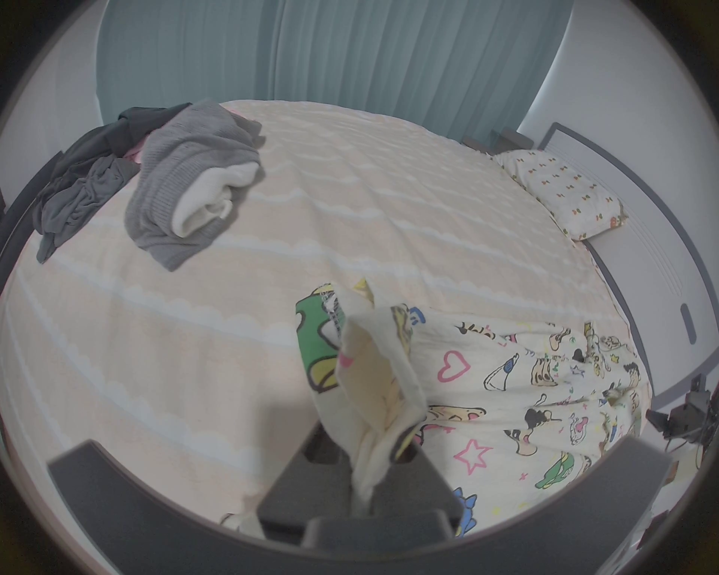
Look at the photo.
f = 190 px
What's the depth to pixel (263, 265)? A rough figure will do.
approximately 6 inches
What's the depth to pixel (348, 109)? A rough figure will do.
approximately 28 inches
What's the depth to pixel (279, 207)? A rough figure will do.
approximately 7 inches
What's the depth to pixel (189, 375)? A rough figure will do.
approximately 4 inches
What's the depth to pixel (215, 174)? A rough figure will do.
approximately 5 inches
